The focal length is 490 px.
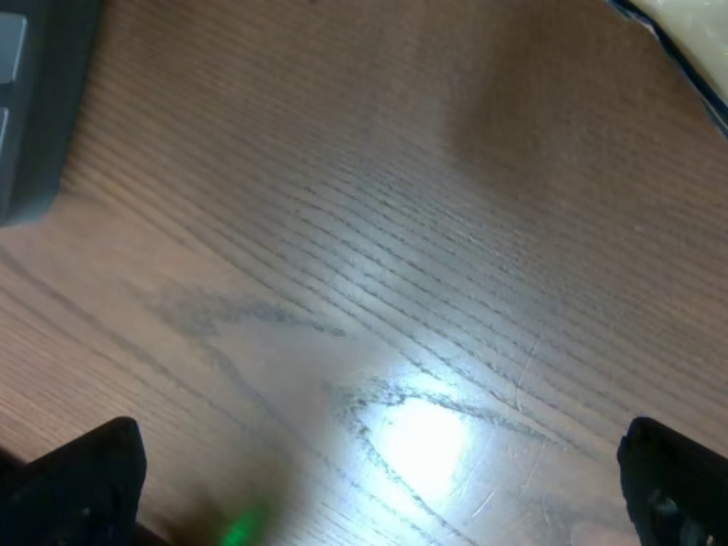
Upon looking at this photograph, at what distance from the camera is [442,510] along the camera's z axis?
0.796 feet

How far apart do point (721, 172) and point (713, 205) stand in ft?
0.039

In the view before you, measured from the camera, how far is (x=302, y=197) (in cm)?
21.8

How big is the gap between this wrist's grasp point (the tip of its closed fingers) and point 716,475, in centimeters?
5.6

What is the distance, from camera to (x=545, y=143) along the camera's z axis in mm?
184

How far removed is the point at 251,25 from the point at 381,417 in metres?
0.184

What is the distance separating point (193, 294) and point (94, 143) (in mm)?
87

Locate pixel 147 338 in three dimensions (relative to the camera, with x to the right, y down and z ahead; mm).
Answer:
(-115, 35, 264)

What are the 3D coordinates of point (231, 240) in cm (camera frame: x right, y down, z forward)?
(-6.2, -1.5, 23.3)

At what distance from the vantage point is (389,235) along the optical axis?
21.2 cm

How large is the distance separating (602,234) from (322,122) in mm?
121

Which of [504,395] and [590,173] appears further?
[504,395]

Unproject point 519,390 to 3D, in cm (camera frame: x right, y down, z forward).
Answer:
(6.8, 5.2, 21.4)

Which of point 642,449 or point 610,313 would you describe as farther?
point 610,313

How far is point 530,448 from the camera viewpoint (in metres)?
0.220

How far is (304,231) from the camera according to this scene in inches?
8.73

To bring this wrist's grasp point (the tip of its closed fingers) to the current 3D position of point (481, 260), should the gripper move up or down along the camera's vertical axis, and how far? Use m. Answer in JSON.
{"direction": "up", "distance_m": 0.039}

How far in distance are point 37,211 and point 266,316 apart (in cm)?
12.6

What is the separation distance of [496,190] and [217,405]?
7.10 inches

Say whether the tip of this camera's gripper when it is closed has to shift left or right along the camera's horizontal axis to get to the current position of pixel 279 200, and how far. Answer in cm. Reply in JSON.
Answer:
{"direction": "left", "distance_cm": 3.9}

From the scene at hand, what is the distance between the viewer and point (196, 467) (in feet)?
0.919

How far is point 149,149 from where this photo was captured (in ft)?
0.761

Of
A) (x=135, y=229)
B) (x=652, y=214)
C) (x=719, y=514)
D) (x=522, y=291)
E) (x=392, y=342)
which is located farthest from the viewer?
(x=135, y=229)

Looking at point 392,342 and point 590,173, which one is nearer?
point 590,173

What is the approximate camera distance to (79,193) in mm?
250

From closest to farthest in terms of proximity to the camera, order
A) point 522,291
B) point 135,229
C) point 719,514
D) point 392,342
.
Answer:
1. point 719,514
2. point 522,291
3. point 392,342
4. point 135,229

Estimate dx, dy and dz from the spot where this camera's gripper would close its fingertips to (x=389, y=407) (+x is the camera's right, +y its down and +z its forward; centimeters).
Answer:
(1.1, 3.0, 14.0)
